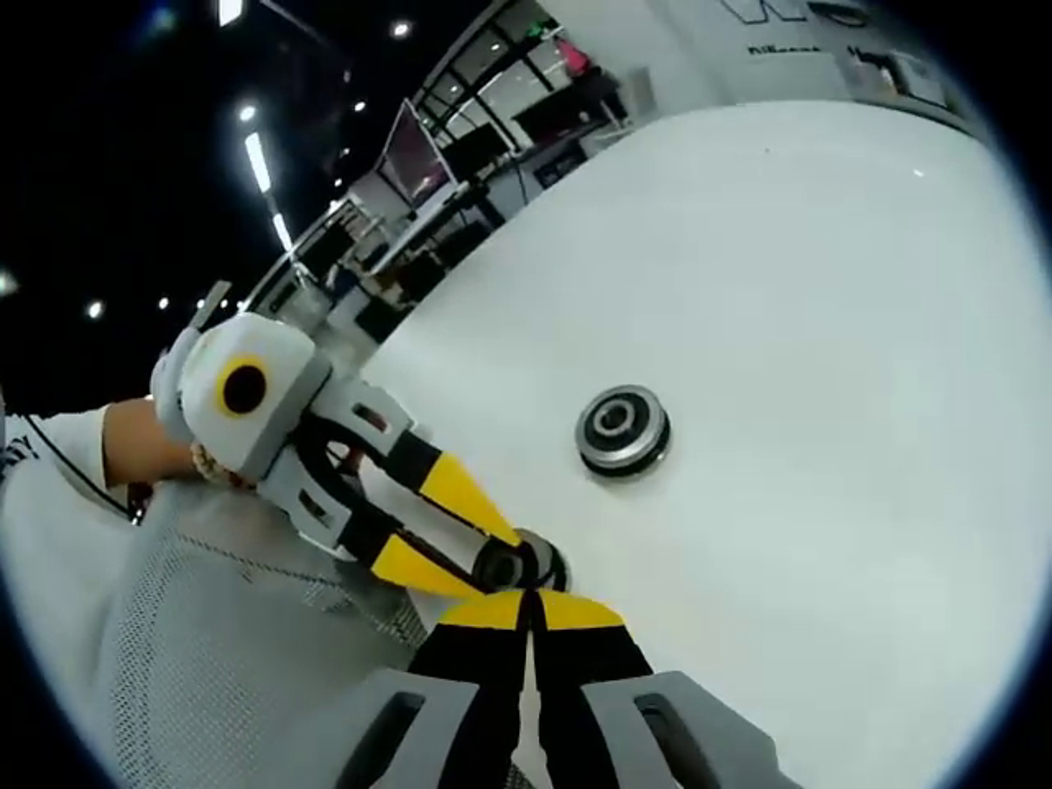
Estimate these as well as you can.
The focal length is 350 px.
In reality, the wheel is 4 centimetres wide.
